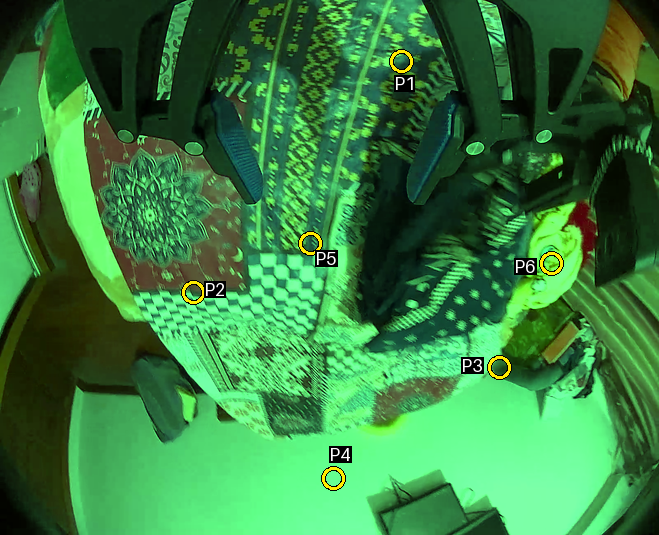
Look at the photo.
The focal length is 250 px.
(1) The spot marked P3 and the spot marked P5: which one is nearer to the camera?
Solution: The spot marked P5
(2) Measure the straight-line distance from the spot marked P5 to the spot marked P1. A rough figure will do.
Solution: 20 cm
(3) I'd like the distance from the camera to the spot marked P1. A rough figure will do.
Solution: 15 cm
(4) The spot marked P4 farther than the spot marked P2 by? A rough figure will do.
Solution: 65 cm
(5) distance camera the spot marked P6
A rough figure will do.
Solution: 43 cm
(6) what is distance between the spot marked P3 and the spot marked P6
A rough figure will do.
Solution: 130 cm
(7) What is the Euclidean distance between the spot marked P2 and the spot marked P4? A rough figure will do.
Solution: 121 cm
